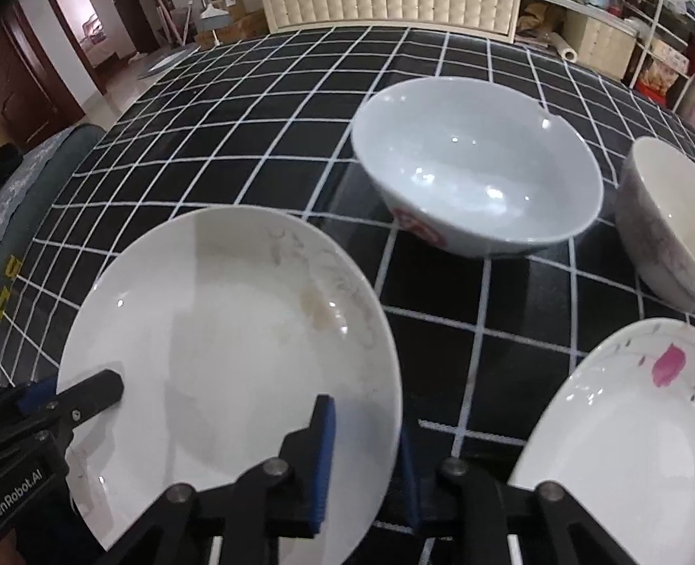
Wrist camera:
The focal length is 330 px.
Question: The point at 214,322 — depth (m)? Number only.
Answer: 0.149

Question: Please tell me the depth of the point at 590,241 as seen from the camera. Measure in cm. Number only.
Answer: 15.0

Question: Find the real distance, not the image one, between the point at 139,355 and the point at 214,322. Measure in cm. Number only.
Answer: 5.0

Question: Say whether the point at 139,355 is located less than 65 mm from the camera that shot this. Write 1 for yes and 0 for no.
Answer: 0

